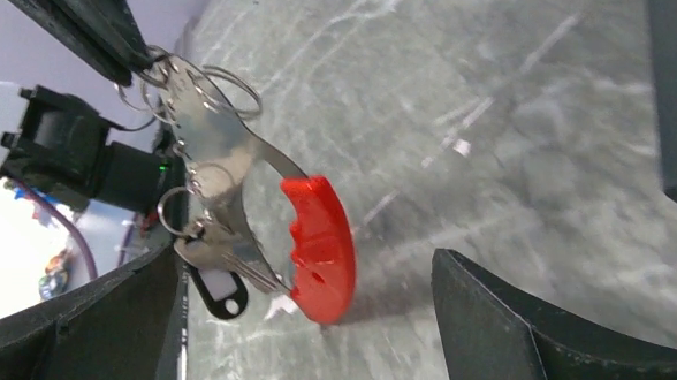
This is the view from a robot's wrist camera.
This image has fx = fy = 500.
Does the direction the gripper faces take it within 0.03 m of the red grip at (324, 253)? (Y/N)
Y
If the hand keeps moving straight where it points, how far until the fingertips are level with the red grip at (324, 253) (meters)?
0.012
